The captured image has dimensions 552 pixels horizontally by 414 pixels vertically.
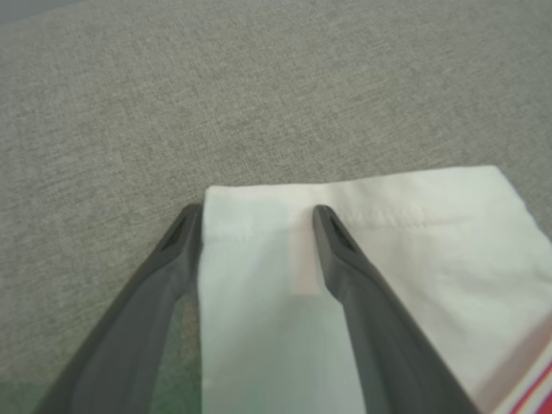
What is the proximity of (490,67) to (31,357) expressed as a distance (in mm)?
220

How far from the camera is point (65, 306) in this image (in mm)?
79

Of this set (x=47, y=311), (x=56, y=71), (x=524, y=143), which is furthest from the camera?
(x=524, y=143)

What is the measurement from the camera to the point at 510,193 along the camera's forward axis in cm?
12.2

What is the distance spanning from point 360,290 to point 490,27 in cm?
16.8

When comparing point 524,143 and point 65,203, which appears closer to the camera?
point 65,203

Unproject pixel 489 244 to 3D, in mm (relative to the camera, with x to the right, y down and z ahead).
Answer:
(79, 14, 110)

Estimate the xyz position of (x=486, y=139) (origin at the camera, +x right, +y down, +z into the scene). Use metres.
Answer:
(0.091, -0.030, 0.127)

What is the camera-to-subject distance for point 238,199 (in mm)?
99

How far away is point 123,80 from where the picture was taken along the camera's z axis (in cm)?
10.3

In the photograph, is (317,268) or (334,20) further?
(334,20)

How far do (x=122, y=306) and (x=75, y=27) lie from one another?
0.123 meters

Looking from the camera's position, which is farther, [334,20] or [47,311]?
[334,20]

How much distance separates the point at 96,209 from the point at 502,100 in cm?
18.0

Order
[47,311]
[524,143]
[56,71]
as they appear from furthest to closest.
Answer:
1. [524,143]
2. [56,71]
3. [47,311]

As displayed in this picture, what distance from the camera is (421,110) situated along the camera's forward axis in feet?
0.406

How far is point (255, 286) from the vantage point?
93 millimetres

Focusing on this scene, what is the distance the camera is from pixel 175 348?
8.4cm

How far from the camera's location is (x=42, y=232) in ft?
0.270

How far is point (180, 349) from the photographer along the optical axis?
0.085m

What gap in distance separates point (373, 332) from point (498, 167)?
10.3 cm

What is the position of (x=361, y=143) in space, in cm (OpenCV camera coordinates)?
(3.4, -2.5, 11.4)

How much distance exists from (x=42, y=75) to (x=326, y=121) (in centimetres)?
11.5
